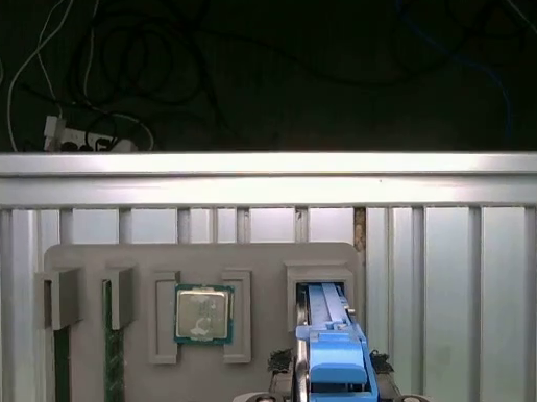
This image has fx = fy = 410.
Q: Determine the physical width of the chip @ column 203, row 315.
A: 3.6cm
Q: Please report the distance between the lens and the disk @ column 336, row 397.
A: 11.8cm
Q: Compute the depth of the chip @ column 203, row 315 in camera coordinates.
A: 25.7cm
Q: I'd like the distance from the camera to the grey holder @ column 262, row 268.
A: 26.8cm
